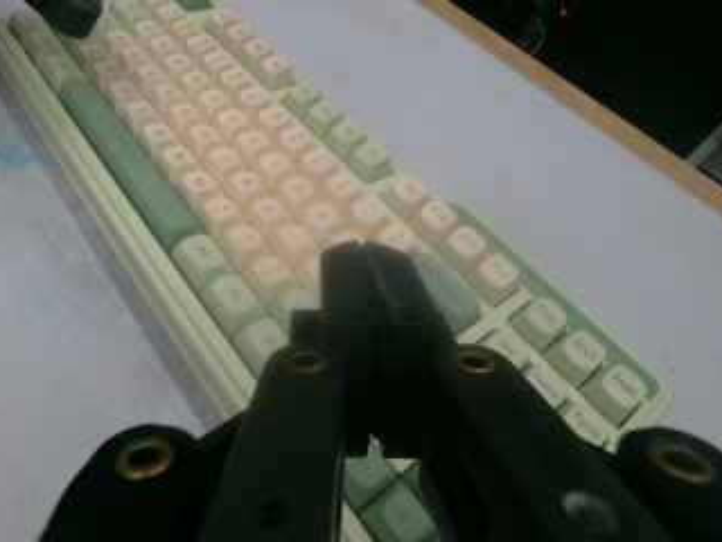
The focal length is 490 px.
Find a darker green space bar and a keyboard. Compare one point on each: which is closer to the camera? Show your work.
Darker green space bar: at (168, 217), depth: about 20.3 cm
Keyboard: at (231, 175), depth: about 22.9 cm
Compare the depths: 20.3 < 22.9
Closer to the camera: darker green space bar
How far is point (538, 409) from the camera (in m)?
0.063
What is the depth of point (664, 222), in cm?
34.2
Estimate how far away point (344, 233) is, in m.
0.216
